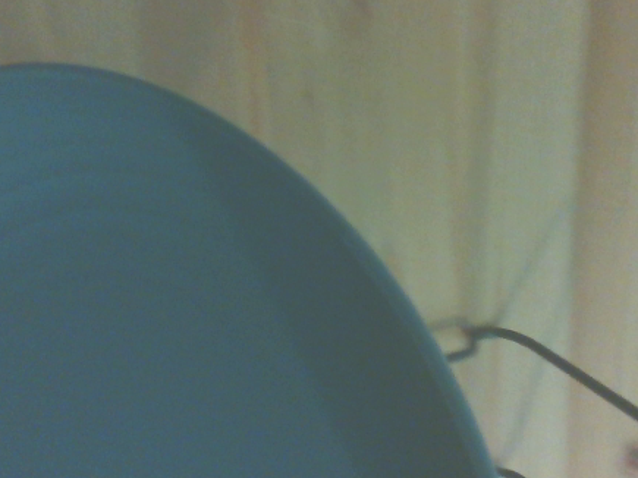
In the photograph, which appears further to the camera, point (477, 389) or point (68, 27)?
point (477, 389)

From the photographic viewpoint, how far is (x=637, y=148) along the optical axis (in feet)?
1.38

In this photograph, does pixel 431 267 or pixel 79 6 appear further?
pixel 431 267

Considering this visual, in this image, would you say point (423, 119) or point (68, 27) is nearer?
point (68, 27)

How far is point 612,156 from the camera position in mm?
416

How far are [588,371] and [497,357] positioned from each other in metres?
0.06

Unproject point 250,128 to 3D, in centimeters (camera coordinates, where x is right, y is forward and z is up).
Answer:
(-2.7, 34.1, 4.3)

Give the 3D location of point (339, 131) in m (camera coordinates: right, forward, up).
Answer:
(0.008, 0.357, 0.044)

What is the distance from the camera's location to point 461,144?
38.2cm

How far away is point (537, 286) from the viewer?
0.41m

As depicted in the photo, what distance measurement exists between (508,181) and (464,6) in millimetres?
79

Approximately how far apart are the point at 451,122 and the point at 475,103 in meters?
0.01

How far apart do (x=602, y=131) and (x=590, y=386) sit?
12.4 centimetres

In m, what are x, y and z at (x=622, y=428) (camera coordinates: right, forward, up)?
(0.152, 0.450, -0.096)

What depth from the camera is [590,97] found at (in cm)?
40.4

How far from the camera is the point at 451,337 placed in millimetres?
397

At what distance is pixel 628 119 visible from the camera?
41.6 centimetres

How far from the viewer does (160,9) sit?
32.0 cm

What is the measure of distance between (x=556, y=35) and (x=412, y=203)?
0.10m

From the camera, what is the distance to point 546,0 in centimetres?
38.5

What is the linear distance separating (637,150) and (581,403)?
125 mm
